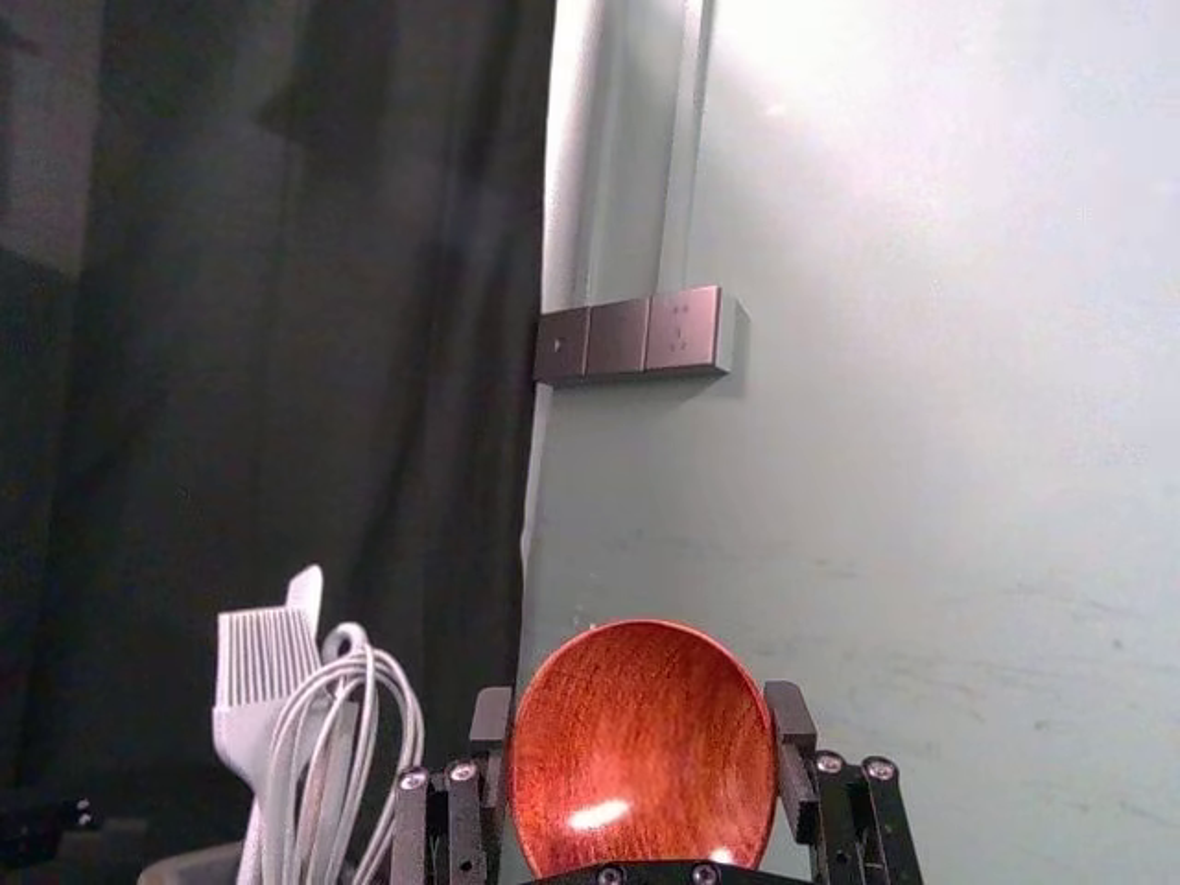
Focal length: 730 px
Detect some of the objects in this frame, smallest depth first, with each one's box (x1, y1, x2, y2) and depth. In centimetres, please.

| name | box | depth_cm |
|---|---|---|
| white pastry brush | [212, 608, 319, 798] | 24.2 |
| gray wall socket | [535, 286, 739, 387] | 75.6 |
| black curtain | [6, 0, 553, 856] | 78.1 |

